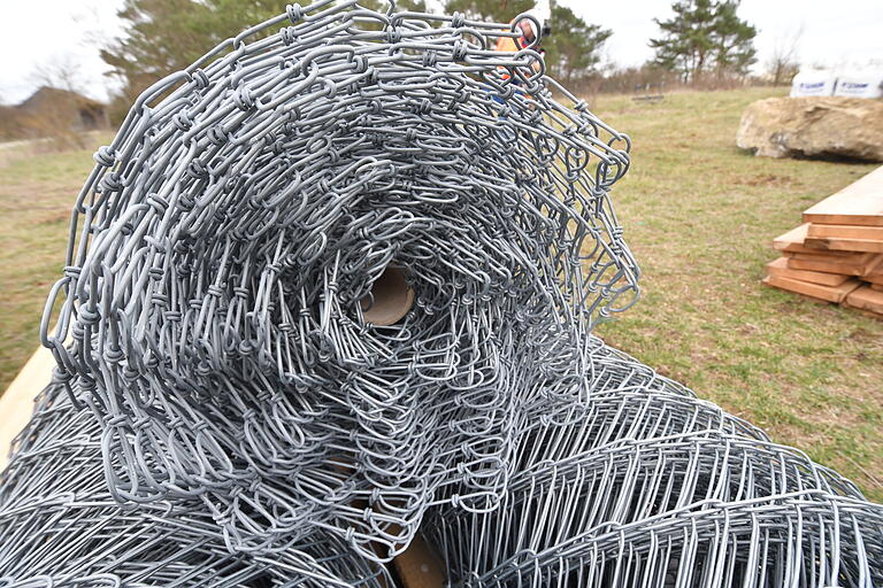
The point at (275, 399) or the point at (517, 304), which one's closer? Answer in JSON.

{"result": "point at (275, 399)"}

is the cardboard tube core seen at (388, 299) closer than 9 in to the camera
Answer in JSON.

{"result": false}

How far back from the lens is the point at (491, 164)? Measure in inches. Roughly is fine. Answer in JSON.

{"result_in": 18}

Depth estimate for the point at (94, 501), please. Measure in inches. Roughly is fine. Answer in JSON.

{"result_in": 18}

